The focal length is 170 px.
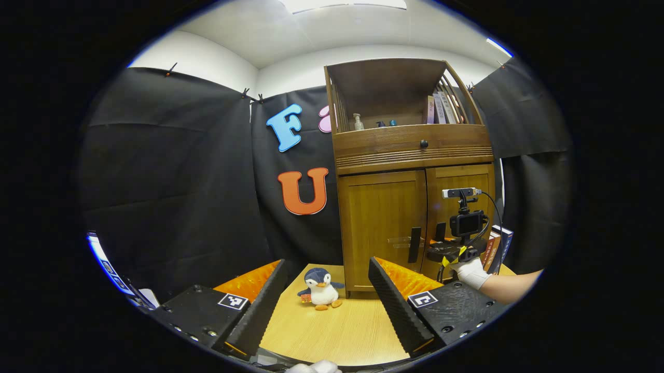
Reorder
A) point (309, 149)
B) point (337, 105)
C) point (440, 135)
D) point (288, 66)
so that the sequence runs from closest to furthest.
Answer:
point (440, 135) < point (337, 105) < point (309, 149) < point (288, 66)

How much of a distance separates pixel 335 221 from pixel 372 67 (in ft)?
2.952

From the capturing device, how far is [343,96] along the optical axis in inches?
28.32

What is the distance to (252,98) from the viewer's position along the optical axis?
0.919 meters

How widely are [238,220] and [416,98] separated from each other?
3.966ft

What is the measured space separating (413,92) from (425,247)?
812 mm

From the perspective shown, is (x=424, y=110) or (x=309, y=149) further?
(x=309, y=149)

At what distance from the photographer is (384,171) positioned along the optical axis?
1.490 ft

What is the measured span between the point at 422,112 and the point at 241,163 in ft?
3.471

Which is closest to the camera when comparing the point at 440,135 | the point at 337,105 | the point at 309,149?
the point at 440,135

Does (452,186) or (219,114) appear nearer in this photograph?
(452,186)

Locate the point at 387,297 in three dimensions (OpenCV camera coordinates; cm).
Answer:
(4.2, 9.0, 9.2)

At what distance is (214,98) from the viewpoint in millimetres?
636

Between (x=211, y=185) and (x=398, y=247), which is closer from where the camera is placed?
(x=398, y=247)

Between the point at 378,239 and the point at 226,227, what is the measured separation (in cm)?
71.0

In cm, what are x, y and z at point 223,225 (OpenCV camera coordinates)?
(-53.1, 20.8, 68.6)

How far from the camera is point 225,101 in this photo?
0.716m

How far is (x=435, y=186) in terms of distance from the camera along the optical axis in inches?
16.42

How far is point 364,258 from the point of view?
50.8cm

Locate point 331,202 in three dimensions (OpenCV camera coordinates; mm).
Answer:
(10, 87, 905)

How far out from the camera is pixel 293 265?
39.21 inches

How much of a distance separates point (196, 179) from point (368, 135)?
29.84 inches

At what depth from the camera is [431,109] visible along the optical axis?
55.0 centimetres
